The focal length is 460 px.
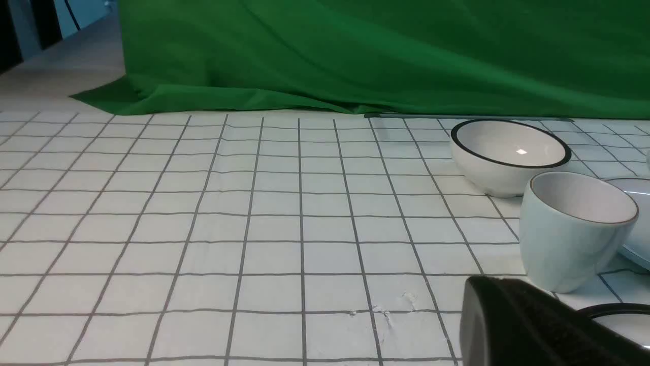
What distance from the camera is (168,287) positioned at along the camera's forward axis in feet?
1.088

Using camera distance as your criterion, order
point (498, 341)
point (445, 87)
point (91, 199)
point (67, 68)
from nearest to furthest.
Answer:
point (498, 341) → point (91, 199) → point (445, 87) → point (67, 68)

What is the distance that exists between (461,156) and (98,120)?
1.450ft

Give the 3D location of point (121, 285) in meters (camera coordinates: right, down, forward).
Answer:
(-0.147, 0.070, 0.332)

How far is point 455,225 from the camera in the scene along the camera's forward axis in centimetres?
41.6

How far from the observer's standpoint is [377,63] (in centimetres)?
61.1

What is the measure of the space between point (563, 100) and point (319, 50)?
0.346 meters

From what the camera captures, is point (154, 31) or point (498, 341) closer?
point (498, 341)

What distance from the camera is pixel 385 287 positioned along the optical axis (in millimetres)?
342

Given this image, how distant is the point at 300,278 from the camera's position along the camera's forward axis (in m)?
0.345

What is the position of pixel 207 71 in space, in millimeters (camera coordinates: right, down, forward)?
(-158, -156, 613)

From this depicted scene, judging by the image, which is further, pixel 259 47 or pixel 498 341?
pixel 259 47

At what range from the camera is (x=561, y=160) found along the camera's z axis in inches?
16.91

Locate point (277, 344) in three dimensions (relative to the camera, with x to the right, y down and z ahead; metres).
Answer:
(-0.031, 0.099, 0.292)

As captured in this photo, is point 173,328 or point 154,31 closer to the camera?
point 173,328

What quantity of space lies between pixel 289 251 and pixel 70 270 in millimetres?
163

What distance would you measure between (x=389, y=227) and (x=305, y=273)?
96mm

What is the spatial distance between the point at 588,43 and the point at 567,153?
26.1 cm

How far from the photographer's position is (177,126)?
0.571m

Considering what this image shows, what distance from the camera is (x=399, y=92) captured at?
631 mm

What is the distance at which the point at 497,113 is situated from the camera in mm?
647

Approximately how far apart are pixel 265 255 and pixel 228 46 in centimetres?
34.2

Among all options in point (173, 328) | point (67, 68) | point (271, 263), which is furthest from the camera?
point (67, 68)
